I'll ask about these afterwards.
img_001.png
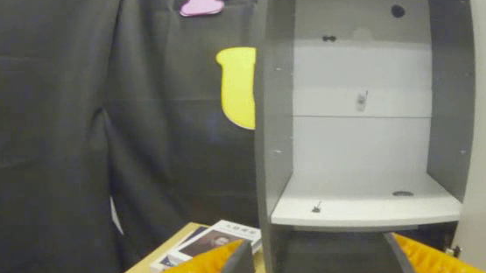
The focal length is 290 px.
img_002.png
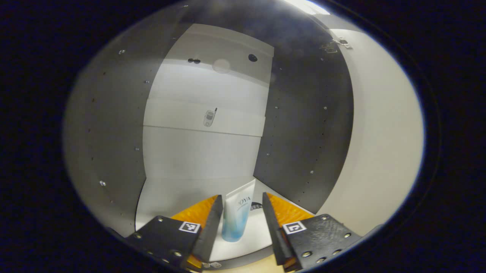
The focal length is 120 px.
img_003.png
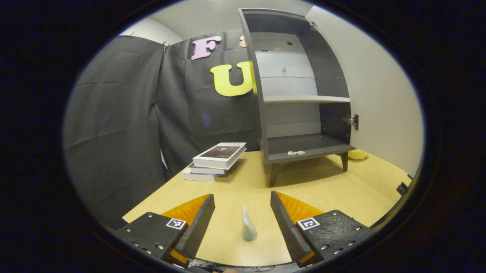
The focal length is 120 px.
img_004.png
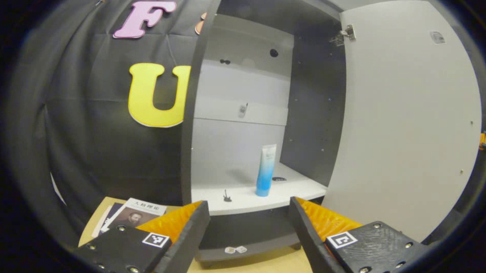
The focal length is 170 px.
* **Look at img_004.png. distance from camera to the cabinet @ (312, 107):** 490mm.
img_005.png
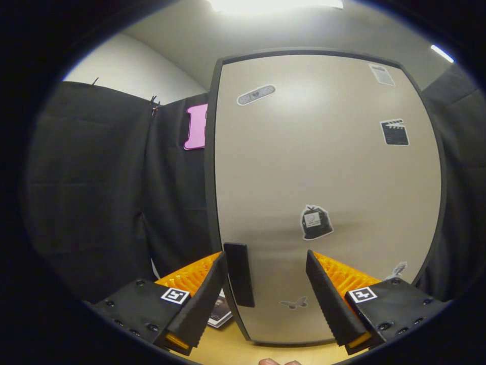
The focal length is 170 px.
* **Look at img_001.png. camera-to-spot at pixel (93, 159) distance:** 1009mm.
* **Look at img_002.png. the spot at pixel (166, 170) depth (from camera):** 270mm.
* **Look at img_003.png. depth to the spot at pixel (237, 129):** 828mm.
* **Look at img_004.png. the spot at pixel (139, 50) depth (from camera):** 556mm.
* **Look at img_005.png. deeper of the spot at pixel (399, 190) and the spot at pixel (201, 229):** The spot at pixel (201, 229).
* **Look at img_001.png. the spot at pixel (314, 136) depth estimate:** 699mm.
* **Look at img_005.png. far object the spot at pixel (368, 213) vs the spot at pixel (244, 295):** The spot at pixel (244, 295).
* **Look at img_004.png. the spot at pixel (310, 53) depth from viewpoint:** 480mm.
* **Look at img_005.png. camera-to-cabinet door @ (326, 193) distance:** 182mm.
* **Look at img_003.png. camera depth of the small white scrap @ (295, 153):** 385mm.
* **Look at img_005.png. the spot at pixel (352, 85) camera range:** 161mm.
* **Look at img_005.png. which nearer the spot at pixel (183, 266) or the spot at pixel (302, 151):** The spot at pixel (302, 151).
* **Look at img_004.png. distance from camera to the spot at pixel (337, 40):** 351mm.
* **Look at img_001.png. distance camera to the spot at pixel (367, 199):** 503mm.
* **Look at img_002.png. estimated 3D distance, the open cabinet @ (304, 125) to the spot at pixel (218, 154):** 245mm.
